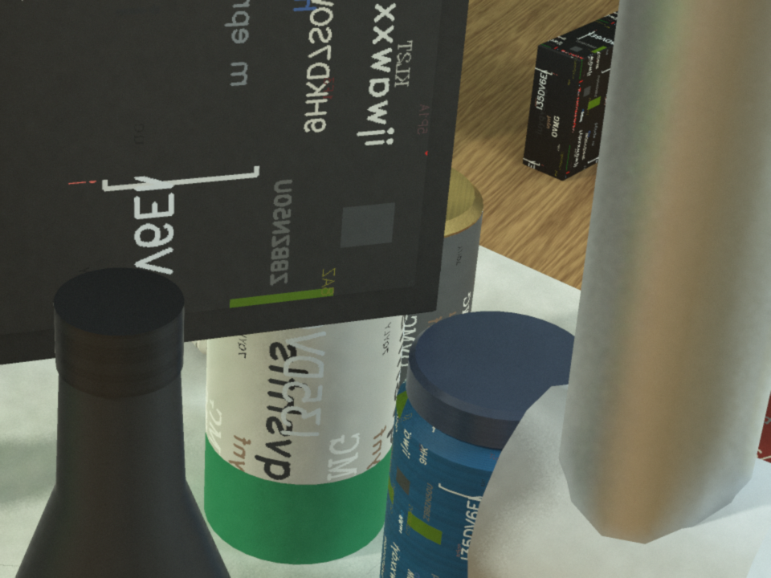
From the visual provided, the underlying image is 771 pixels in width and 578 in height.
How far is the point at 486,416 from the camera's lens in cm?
50.9

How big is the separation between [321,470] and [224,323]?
120mm

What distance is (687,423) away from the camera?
39.5 centimetres

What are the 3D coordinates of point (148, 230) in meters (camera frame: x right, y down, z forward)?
(-0.072, -0.018, 0.505)

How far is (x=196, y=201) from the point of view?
19.91 inches

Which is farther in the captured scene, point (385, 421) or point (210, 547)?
point (385, 421)

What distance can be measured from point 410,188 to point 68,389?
6.83 inches

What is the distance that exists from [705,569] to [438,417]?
0.13 metres

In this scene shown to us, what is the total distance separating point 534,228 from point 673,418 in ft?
1.72

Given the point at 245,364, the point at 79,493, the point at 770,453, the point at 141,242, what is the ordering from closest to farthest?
1. the point at 79,493
2. the point at 141,242
3. the point at 245,364
4. the point at 770,453

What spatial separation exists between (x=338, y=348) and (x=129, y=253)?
121 millimetres

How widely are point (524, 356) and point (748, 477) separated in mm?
128

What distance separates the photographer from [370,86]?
0.51 m

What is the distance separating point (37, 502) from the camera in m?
0.68

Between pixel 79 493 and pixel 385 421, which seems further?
pixel 385 421

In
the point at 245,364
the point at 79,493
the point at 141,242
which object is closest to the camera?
the point at 79,493

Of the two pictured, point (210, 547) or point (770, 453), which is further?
point (770, 453)

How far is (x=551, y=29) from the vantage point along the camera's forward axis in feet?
3.83

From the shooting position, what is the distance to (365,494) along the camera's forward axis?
0.65 m

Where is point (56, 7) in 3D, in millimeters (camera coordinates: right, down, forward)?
(-91, -78, 459)

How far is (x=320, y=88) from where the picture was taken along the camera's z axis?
0.50 metres

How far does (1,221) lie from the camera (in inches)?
19.18

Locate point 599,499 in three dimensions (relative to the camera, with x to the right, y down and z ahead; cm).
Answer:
(5.4, 5.3, 41.6)
